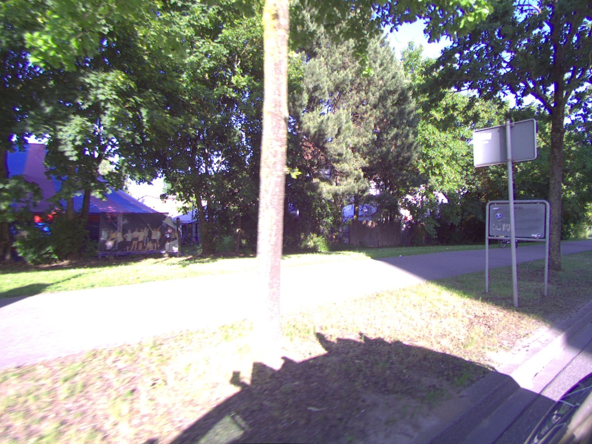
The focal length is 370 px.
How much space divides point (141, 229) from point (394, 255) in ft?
32.8

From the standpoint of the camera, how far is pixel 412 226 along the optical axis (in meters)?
29.3

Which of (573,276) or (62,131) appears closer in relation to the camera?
(62,131)

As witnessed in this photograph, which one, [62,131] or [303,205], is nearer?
[62,131]

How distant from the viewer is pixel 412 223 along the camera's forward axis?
29.3 metres

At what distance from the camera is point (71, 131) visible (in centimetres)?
779

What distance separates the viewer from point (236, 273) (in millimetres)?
8093

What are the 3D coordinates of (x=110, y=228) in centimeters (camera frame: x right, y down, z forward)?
(-734, 25, 1415)

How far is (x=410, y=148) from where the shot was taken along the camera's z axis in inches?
790

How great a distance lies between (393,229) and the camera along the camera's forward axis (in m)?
27.4

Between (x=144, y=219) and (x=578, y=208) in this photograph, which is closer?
(x=144, y=219)

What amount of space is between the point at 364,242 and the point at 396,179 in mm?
4701

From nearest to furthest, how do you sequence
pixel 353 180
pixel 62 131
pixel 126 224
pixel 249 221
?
pixel 62 131 < pixel 126 224 < pixel 249 221 < pixel 353 180

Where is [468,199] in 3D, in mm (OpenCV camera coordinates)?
(12160, -1526, 26674)

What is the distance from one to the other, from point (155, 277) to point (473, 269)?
8.36m

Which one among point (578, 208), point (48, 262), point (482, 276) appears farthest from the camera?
point (578, 208)

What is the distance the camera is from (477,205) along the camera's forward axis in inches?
1014

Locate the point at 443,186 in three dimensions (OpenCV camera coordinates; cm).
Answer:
(957, -221, 2445)

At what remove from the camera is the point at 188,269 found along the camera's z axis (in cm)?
831

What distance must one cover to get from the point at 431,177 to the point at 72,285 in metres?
19.5

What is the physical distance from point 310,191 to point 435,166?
1018 cm

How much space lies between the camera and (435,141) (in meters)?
24.4

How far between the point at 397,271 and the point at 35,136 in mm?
8862
